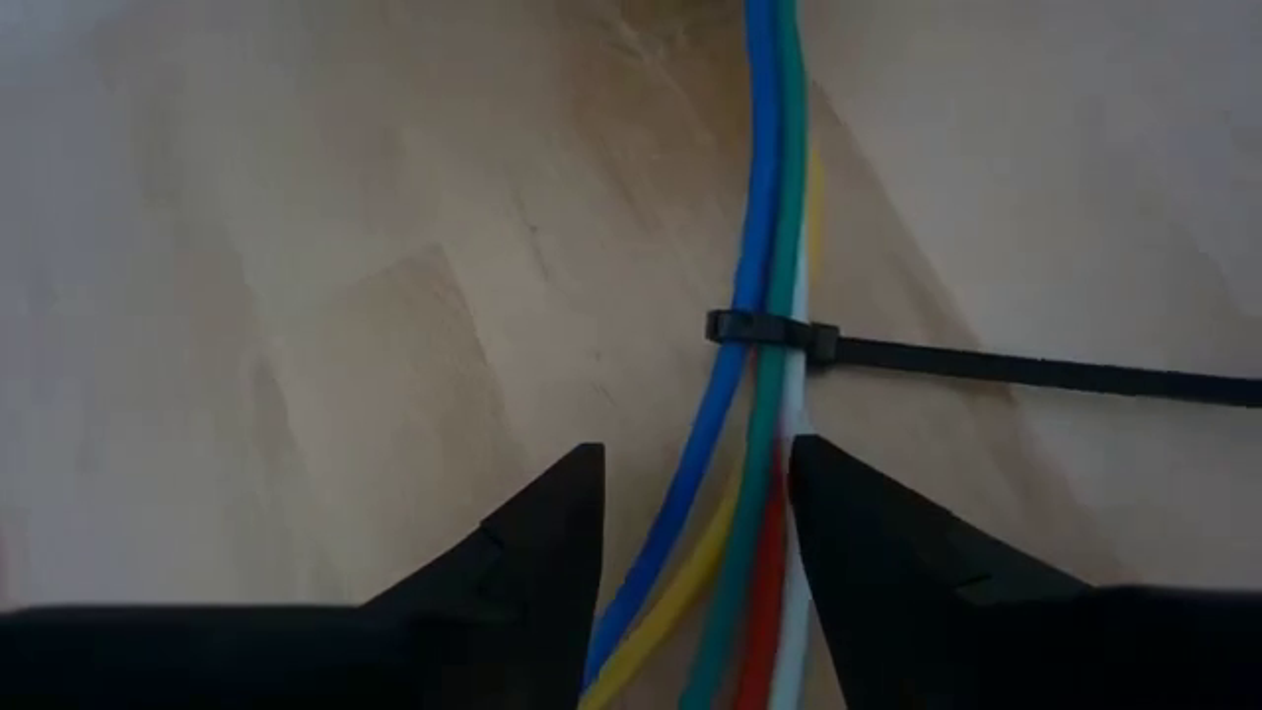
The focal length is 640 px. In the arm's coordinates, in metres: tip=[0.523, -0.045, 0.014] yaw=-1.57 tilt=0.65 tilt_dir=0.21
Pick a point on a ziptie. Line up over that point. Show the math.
Ziptie: at (773, 334)
Going straight down, the gripper lands at: (696, 473)
Error right in the image: about 0.015 m
Error up in the image: about 0.023 m
Image right, in the arm's axes = (cos(yaw), sin(yaw)) = (cos(-1.57), sin(-1.57)) = (0.001, -1.000)
Image up, in the arm's axes = (-sin(yaw), cos(yaw)) = (1.000, 0.001)
Move = error right * image right + error up * image up = 0.015 * (0.001, -1.000) + 0.023 * (1.000, 0.001) = (0.023, -0.015) m
Goal = tip + move = (0.523, -0.045) + (0.023, -0.015) = (0.546, -0.060) m
Distance to move = sqrt(0.023^2 + (-0.015)^2) = 0.027 m
Lined up already (within 0.02 m)? 0.027 >= 0.02, so no
